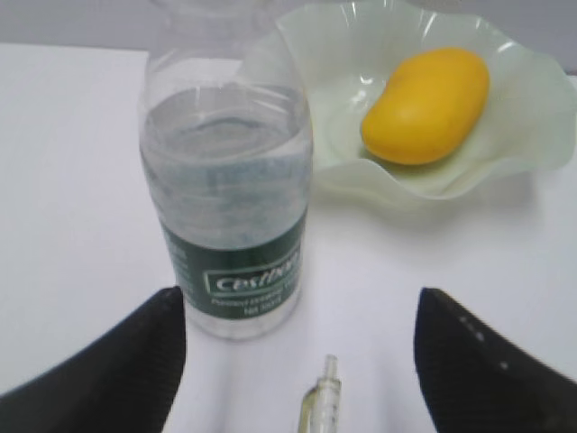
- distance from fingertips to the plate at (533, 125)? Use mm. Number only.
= 228
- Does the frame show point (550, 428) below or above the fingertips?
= Below
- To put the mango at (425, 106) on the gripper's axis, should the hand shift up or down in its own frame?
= up
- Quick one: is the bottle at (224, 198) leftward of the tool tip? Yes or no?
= Yes
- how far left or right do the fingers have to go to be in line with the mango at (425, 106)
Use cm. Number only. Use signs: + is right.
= +7.8
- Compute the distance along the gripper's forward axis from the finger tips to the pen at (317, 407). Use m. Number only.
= 0.040
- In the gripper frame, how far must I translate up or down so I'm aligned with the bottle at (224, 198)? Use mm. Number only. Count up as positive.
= +24
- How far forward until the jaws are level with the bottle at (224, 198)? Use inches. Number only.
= 1.0
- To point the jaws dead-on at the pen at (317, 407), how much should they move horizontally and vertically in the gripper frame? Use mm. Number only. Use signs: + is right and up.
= +9, -73
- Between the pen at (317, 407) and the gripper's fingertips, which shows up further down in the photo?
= The pen at (317, 407)
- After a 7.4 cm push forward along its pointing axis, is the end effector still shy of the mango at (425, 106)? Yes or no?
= Yes
